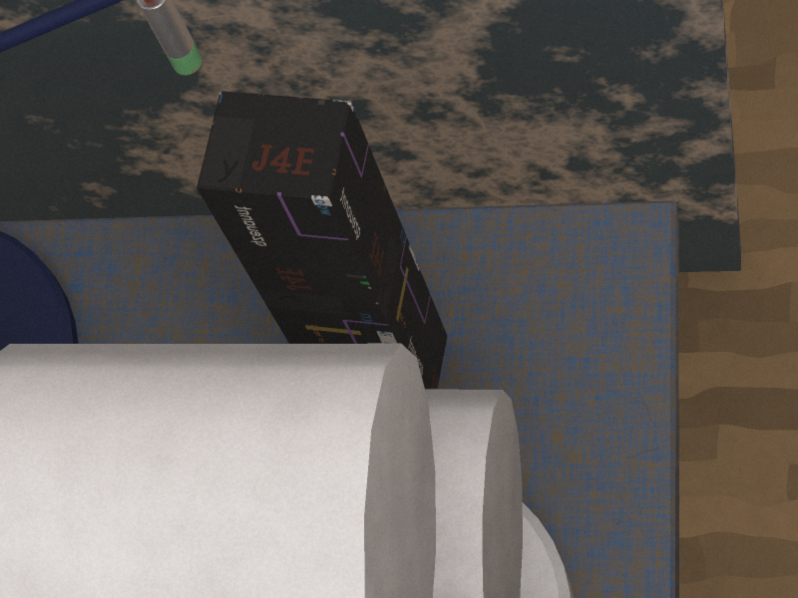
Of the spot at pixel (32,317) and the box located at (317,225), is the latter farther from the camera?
no
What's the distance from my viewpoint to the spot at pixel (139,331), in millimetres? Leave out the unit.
906
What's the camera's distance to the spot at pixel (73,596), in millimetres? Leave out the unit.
487
